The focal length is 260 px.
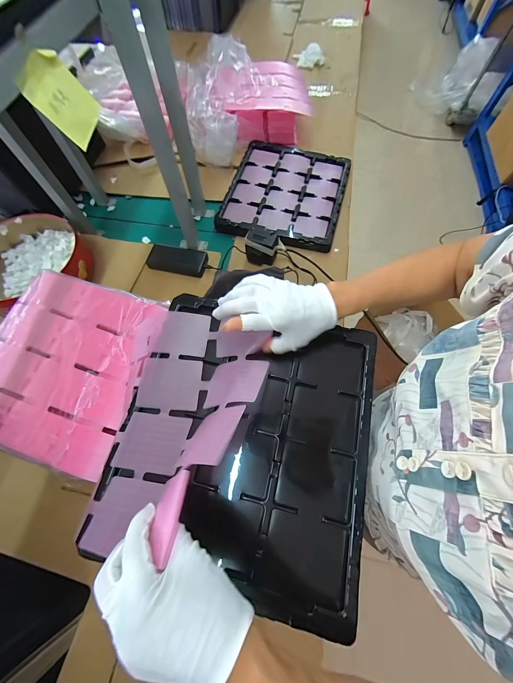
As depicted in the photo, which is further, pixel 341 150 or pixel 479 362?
pixel 341 150

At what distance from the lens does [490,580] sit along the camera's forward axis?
0.16m

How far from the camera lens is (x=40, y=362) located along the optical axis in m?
0.47

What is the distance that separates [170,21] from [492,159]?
199.0cm

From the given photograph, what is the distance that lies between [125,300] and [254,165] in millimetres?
605

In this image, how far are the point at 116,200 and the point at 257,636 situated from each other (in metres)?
0.99

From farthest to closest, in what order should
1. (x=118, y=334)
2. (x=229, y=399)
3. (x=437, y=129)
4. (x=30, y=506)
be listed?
1. (x=437, y=129)
2. (x=30, y=506)
3. (x=118, y=334)
4. (x=229, y=399)

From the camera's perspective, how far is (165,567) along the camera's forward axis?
204 mm

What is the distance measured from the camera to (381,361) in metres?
0.98

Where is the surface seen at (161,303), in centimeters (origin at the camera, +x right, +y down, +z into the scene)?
(-19.0, -7.7, 51.2)

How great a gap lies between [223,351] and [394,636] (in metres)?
0.60

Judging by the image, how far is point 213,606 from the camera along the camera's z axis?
7.36 inches

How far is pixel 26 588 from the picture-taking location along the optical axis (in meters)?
0.41

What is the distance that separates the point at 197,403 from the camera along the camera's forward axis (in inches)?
14.32

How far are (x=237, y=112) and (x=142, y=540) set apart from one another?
3.376ft

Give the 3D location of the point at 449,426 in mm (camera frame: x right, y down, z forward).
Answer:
(163, 72, 216)

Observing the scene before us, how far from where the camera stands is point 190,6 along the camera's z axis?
3.673 feet

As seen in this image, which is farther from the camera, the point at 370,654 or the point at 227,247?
the point at 227,247

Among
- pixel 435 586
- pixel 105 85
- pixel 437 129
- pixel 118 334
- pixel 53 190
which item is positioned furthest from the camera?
pixel 437 129

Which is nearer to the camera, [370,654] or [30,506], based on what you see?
[370,654]

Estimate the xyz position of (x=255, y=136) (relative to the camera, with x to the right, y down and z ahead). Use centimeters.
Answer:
(-0.5, -66.6, 83.1)

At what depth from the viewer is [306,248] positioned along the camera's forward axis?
698 mm

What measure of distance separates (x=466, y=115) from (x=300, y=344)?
2.56 meters
